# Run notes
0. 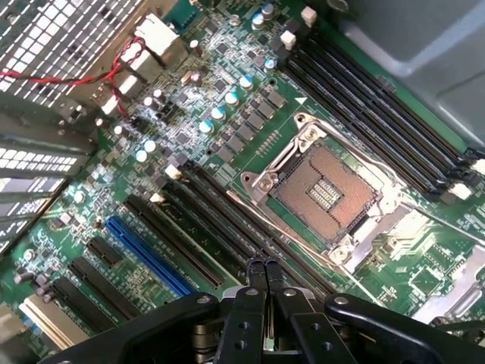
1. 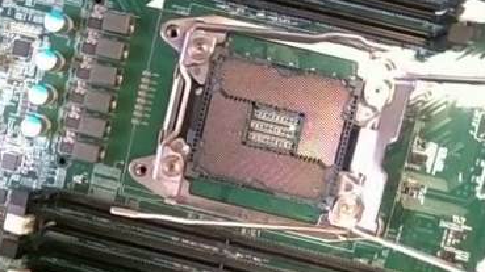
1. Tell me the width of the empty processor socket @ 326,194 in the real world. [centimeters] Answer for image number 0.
Approximately 5.8 centimetres.
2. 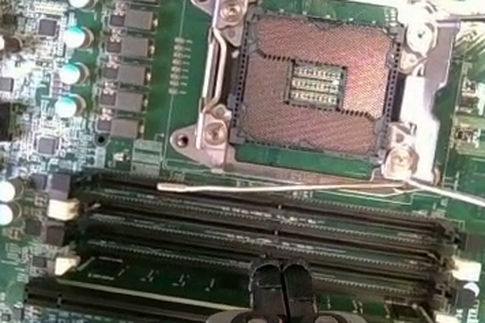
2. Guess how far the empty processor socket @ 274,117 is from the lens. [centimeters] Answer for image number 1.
Approximately 20.2 centimetres.
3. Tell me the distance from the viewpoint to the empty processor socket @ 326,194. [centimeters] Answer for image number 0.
20.5 centimetres, roughly.
